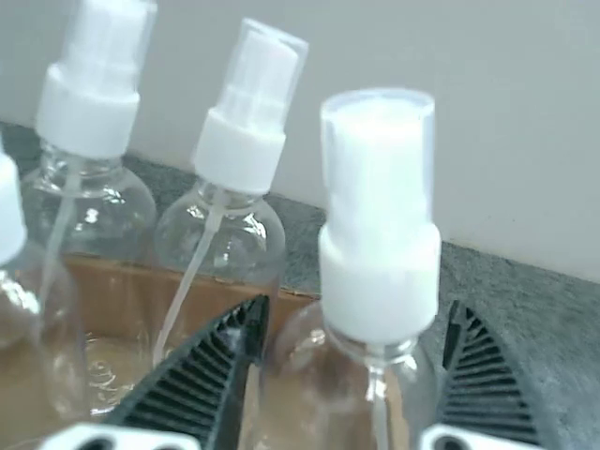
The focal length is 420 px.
how about the spot at (5, 88), is it farther than 0.8 m from the camera
no
what depth is the spot at (174, 189) at
Measure in m.
0.333 m
What distance is the spot at (208, 413) from the camera at? Measure in m.
0.085 m
Roughly how far is the spot at (174, 189) from the spot at (359, 75) in the actual scene? Measure in m.
0.165 m
